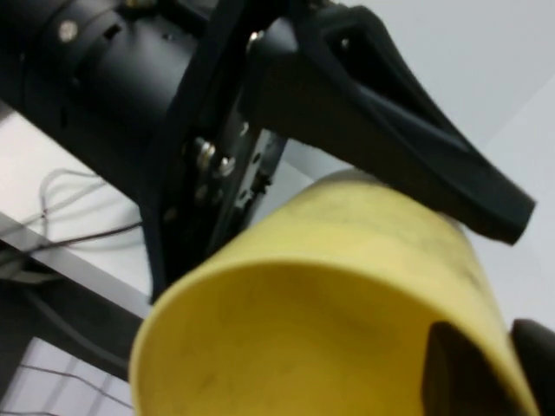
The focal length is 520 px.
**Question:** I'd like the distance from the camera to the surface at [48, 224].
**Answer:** 59.1 cm.

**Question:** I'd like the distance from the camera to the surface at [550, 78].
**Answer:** 77.5 cm.

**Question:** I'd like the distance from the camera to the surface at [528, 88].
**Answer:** 79.1 cm.

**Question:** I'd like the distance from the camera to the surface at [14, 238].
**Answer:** 58.9 cm.

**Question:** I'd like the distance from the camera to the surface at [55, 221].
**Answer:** 59.7 cm.

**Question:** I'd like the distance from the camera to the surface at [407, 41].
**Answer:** 81.8 cm.

